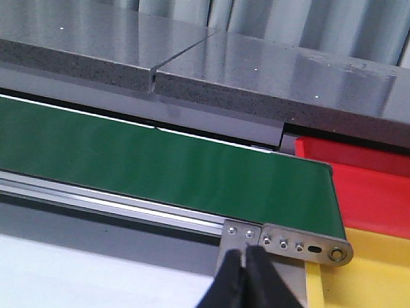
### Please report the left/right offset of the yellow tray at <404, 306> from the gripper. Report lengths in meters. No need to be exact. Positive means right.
0.15

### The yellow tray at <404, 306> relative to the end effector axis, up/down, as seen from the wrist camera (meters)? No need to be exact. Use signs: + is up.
-0.17

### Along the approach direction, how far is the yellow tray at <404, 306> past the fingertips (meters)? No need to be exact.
0.20

